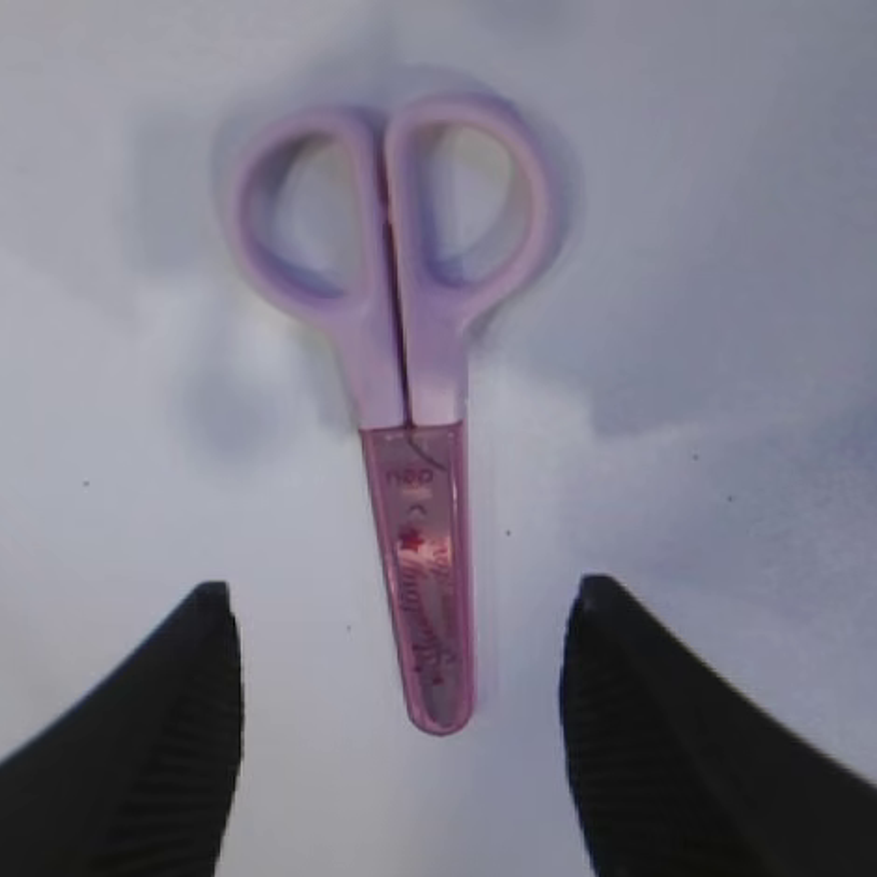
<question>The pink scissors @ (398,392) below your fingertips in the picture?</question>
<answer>no</answer>
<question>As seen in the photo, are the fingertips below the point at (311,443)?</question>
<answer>yes</answer>
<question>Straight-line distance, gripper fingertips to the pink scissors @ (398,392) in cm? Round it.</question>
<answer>5</answer>
